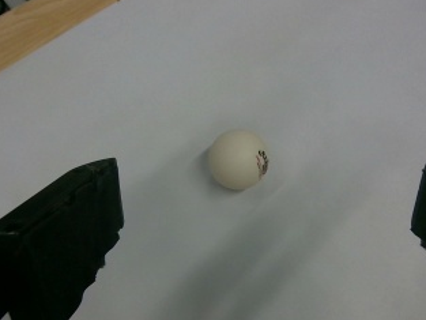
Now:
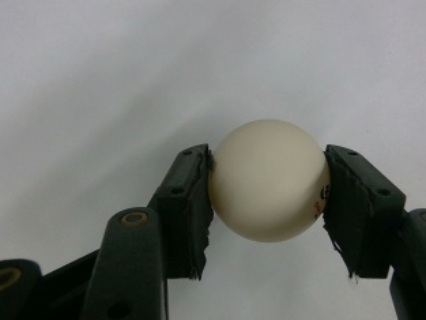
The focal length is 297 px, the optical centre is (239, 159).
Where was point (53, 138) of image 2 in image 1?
[105, 146]
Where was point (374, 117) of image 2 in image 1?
[328, 134]
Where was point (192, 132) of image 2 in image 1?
[199, 143]
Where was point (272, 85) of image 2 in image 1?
[255, 114]
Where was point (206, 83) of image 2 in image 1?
[210, 114]
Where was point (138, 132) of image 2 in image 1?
[162, 143]
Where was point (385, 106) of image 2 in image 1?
[335, 127]
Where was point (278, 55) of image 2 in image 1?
[259, 97]
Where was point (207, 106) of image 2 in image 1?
[210, 127]
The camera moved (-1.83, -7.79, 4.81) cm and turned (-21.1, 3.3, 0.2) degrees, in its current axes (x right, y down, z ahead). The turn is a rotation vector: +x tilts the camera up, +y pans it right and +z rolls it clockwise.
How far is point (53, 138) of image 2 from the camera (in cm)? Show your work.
Same point in image 1: (105, 146)
Lens distortion: small
Corrected for the turn = (105, 146) rotated by (21.1, -3.3, -0.2) degrees = (70, 28)
Parallax in y = 28 - 138 = -110 px
Pixels from centre = 28 - 159 = -131 px
Depth = (focal length * move down - pixels from centre * move ahead) / parallax = (297 * (-7.79) - (-131) * 4.81) / (-110) = (-2313.63 - (-630.11)) / (-110) = -1683.52 / (-110) = 15.3 cm
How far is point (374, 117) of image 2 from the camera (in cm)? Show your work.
Same point in image 1: (328, 134)
Lens distortion: small
Corrected for the turn = (328, 134) rotated by (21.1, -3.3, -0.2) degrees = (318, 16)
Parallax in y = 16 - 117 = -101 px
Pixels from centre = 16 - 159 = -143 px
Depth = (focal length * move down - pixels from centre * move ahead) / parallax = (297 * (-7.79) - (-143) * 4.81) / (-101) = (-2313.63 - (-687.83)) / (-101) = -1625.8 / (-101) = 16.1 cm
